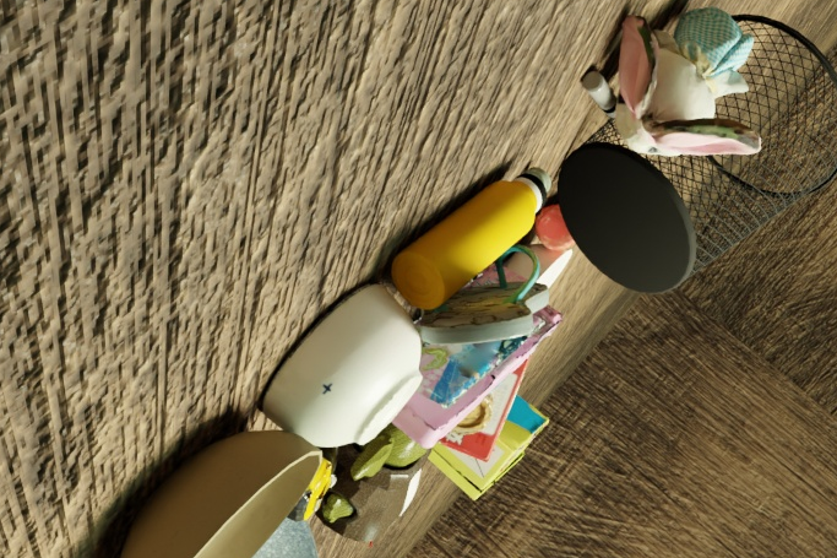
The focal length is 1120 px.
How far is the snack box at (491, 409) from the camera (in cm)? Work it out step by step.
Edges: (528, 358), (445, 445)
Actual size ~ 12.5 cm
Size in the image = sqrt((528 - 445)**2 + (445 - 358)**2) = 120 px
Depth = focal length * actual size / size in the image = 1120 * 12.5 / 120 = 116.7 cm
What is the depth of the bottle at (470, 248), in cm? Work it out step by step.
Edges: (400, 295), (549, 175)
Actual size ~ 13.0 cm
Size in the image = sqrt((549 - 400)**2 + (295 - 175)**2) = 191 px
Depth = focal length * actual size / size in the image = 1120 * 13.0 / 191 = 76.2 cm
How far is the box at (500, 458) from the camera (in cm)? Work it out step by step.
Edges: (449, 479), (530, 404)
Actual size ~ 13.6 cm
Size in the image = sqrt((530 - 449)**2 + (479 - 404)**2) = 110 px
Depth = focal length * actual size / size in the image = 1120 * 13.6 / 110 = 138.5 cm
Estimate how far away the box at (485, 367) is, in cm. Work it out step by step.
Edges: (397, 428), (547, 289)
Actual size ~ 16.8 cm
Size in the image = sqrt((547 - 397)**2 + (428 - 289)**2) = 205 px
Depth = focal length * actual size / size in the image = 1120 * 16.8 / 205 = 91.8 cm
